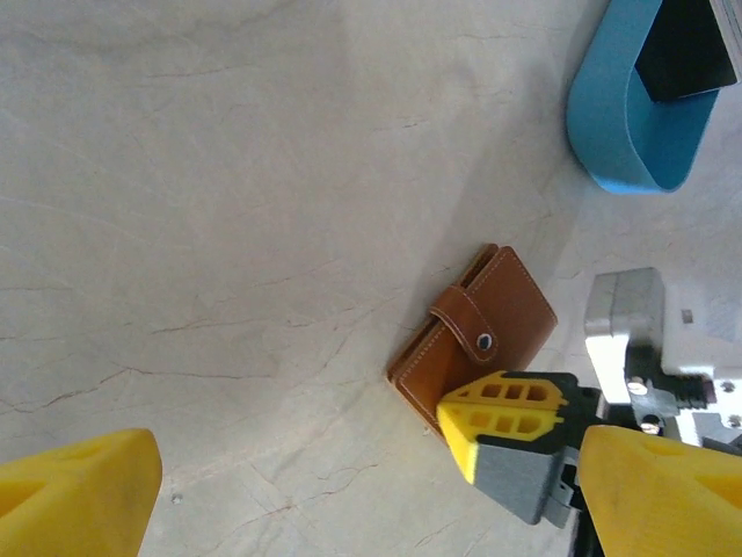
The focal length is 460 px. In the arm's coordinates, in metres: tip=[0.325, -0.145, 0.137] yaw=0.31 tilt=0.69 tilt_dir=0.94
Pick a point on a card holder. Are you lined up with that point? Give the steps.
Card holder: pixel (493, 326)
Where the gripper would land if lowered vertically: (209, 348)
Error right in the image ≈ 0.152 m
Error up in the image ≈ -0.004 m
Image right, in the arm's axes = (cos(yaw), sin(yaw)) = (cos(0.31), sin(0.31)) = (0.952, 0.305)
Image up, in the arm's axes = (-sin(yaw), cos(yaw)) = (-0.305, 0.952)
Move = error right × image right + error up × image up = 0.152 × (0.952, 0.305) + (-0.004) × (-0.305, 0.952) = (0.146, 0.043) m
Target = tip + move = (0.325, -0.145) + (0.146, 0.043) = (0.471, -0.102) m
Length of the move = √(0.146² + 0.043²) = 0.152 m
Lined up (within 0.02 m)? 0.152 ≥ 0.02, so no
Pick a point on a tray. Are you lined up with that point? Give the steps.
Tray: pixel (615, 129)
Where the gripper would land if lowered vertically: (209, 348)
Error right in the image ≈ 0.229 m
Error up in the image ≈ 0.111 m
Image right, in the arm's axes = (cos(yaw), sin(yaw)) = (cos(0.31), sin(0.31)) = (0.952, 0.305)
Image up, in the arm's axes = (-sin(yaw), cos(yaw)) = (-0.305, 0.952)
Move = error right × image right + error up × image up = 0.229 × (0.952, 0.305) + 0.111 × (-0.305, 0.952) = (0.184, 0.176) m
Target = tip + move = (0.325, -0.145) + (0.184, 0.176) = (0.509, 0.031) m
Length of the move = √(0.184² + 0.176²) = 0.255 m
Lined up (within 0.02 m)? 0.255 ≥ 0.02, so no
